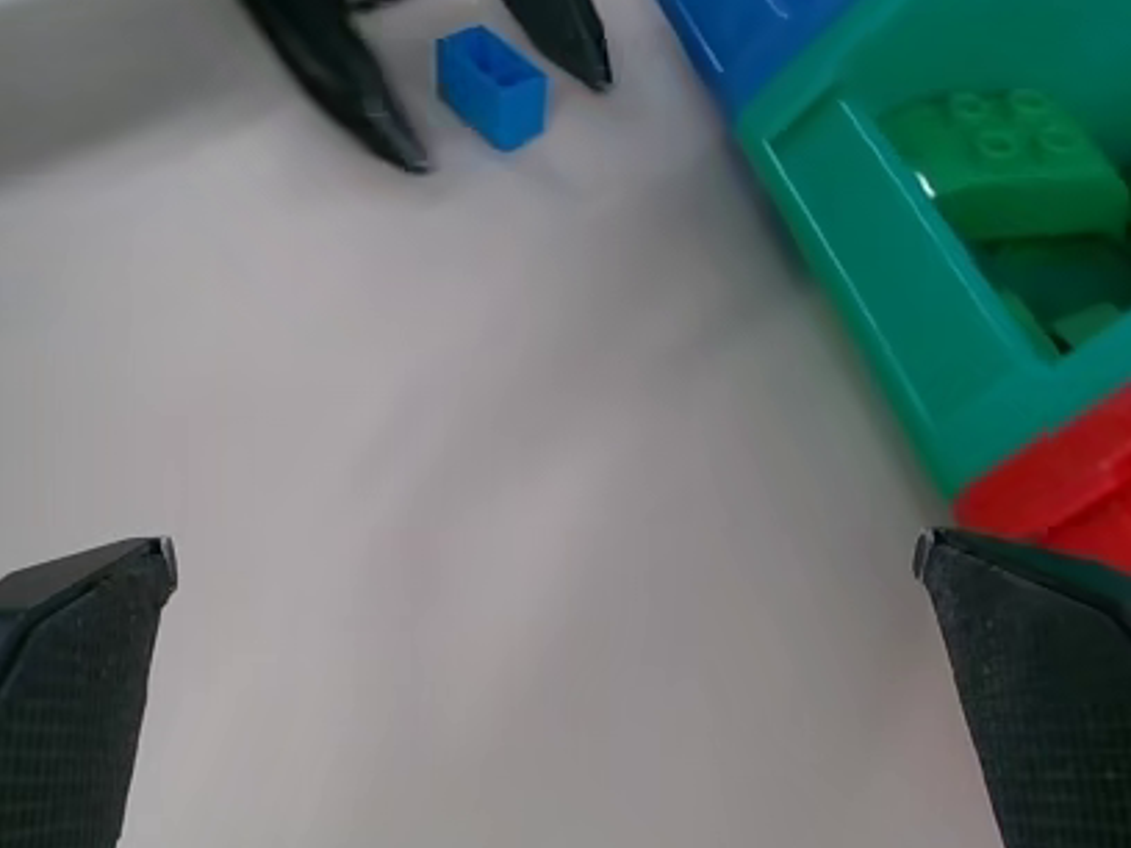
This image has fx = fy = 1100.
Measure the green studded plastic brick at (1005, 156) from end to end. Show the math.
Actual size: about 3.7 cm
Opposite edges: (1001, 92), (1011, 239)
Apparent size = sqrt((1011 - 1001)^2 + (239 - 92)^2) = 147 px
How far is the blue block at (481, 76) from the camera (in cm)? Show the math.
Actual size: about 3.8 cm
Opposite edges: (439, 40), (541, 129)
Apparent size = sqrt((541 - 439)^2 + (129 - 40)^2) = 135 px
Distance from the camera = focal length * actual size / apparent size = 1100 * 3.8 / 135 = 31.0 cm
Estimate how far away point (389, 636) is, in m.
0.227
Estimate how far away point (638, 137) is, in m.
0.327
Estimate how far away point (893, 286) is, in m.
0.234
